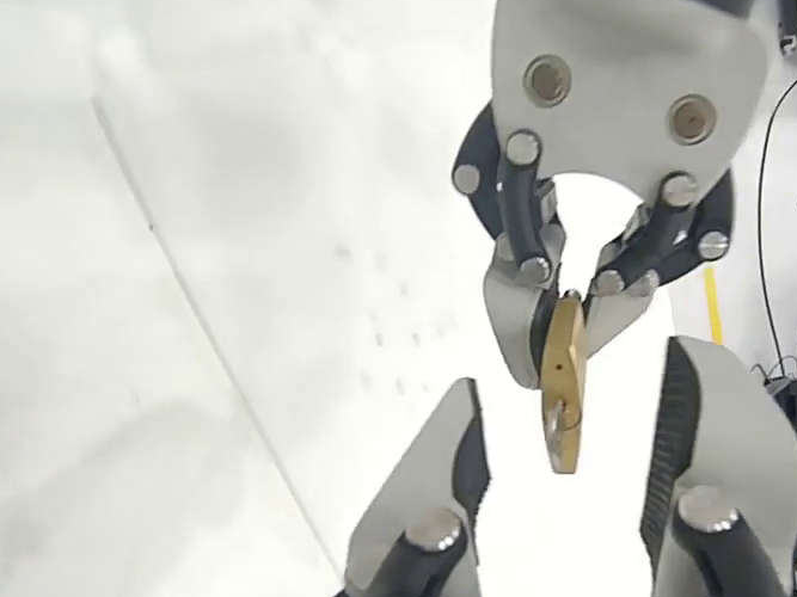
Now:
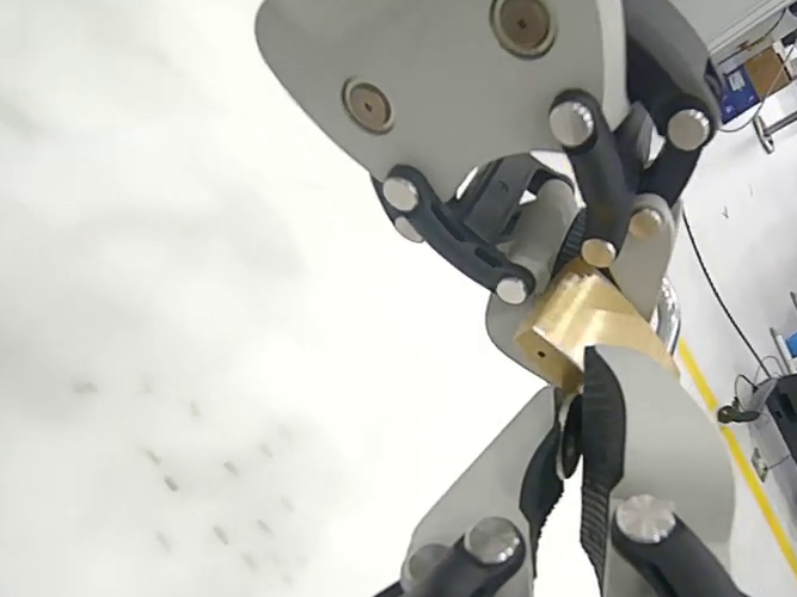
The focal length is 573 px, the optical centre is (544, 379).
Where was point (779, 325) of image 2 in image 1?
out of view
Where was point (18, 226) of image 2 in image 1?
[308, 111]
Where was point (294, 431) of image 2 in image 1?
[452, 328]
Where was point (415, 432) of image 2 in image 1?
hidden
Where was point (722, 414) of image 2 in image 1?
hidden
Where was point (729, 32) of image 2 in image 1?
out of view
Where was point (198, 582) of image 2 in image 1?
[369, 422]
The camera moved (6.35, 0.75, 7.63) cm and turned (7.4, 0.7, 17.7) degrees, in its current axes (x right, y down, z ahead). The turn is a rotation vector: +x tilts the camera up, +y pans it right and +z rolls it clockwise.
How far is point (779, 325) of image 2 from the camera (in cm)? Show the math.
Match in image 1: out of view, so can't triangulate
Estimated depth ≈ 351.9 cm
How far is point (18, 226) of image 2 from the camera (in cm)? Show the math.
Match in image 1: (308, 111)
Lens distortion: too large to triangulate
Estimated depth ≈ 21.7 cm
